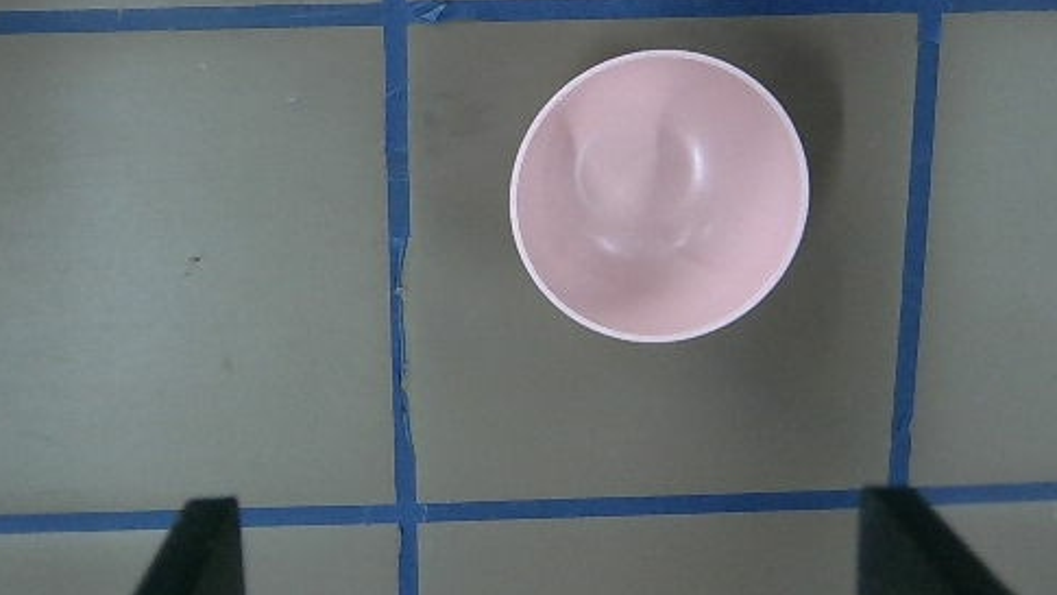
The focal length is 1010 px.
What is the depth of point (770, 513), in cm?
48.7
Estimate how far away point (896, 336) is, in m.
0.47
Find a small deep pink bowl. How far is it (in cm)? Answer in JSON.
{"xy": [661, 171], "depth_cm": 45.0}
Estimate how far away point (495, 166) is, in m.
0.45
